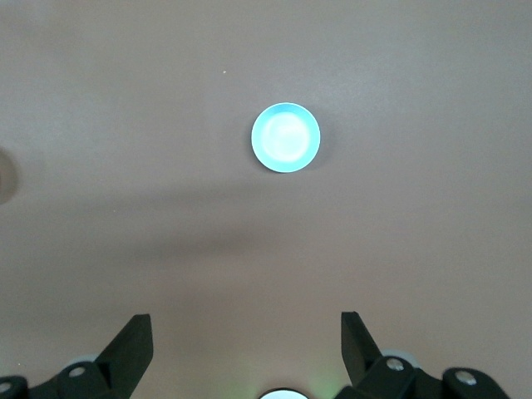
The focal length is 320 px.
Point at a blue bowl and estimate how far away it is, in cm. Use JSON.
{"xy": [285, 132], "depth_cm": 58.9}
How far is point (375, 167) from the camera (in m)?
0.600
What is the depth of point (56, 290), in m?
0.685
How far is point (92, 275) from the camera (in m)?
0.674
